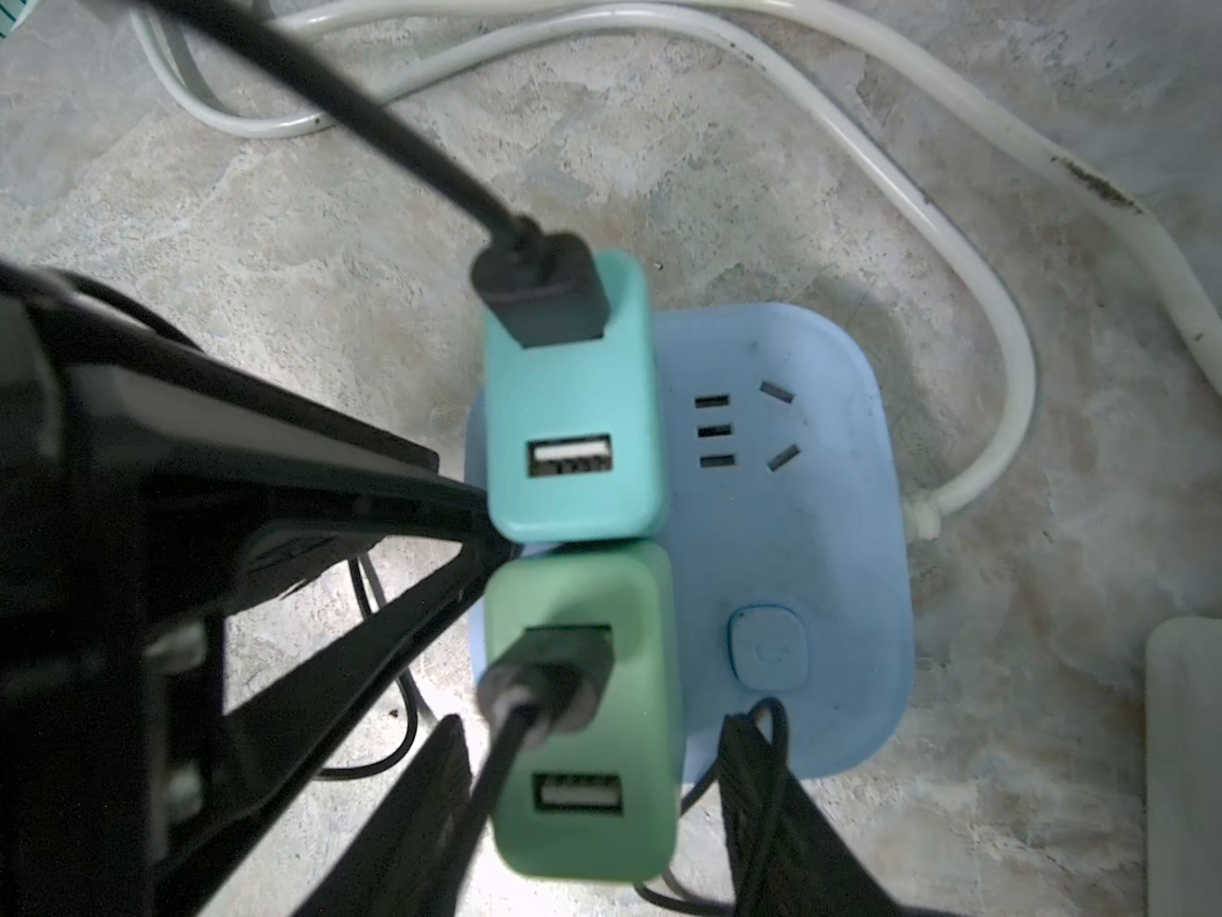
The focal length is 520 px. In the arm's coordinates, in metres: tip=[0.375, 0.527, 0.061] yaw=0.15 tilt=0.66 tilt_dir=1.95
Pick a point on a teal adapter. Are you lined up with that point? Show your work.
Teal adapter: pixel (571, 399)
Spot straight below the gripper: (583, 747)
Error right in the picture ≈ 0.004 m
Error up in the picture ≈ 0.052 m
Picture right, in the arm's axes = (cos(yaw), sin(yaw)) = (cos(0.15), sin(0.15)) = (0.989, 0.149)
Picture up, in the arm's axes = (-sin(yaw), cos(yaw)) = (-0.149, 0.989)
Move = error right × picture right + error up × picture up = 0.004 × (0.989, 0.149) + 0.052 × (-0.149, 0.989) = (-0.004, 0.052) m
New position = tip + move = (0.375, 0.527) + (-0.004, 0.052) = (0.371, 0.579) m
Distance to move = √((-0.004)² + 0.052²) = 0.052 m
Lined up (within 0.02 m)? 0.052 ≥ 0.02, so no
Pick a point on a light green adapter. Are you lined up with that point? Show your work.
Light green adapter: pixel (586, 810)
Spot straight below the gripper: (583, 747)
Error right in the picture ≈ 0.005 m
Error up in the picture ≈ 0.001 m
Picture right, in the arm's axes = (cos(yaw), sin(yaw)) = (cos(0.15), sin(0.15)) = (0.989, 0.149)
Picture up, in the arm's axes = (-sin(yaw), cos(yaw)) = (-0.149, 0.989)
Move = error right × picture right + error up × picture up = 0.005 × (0.989, 0.149) + 0.001 × (-0.149, 0.989) = (0.005, 0.002) m
New position = tip + move = (0.375, 0.527) + (0.005, 0.002) = (0.380, 0.529) m
Distance to move = √(0.005² + 0.002²) = 0.005 m
Lined up (within 0.02 m)? 0.005 < 0.02, so yes
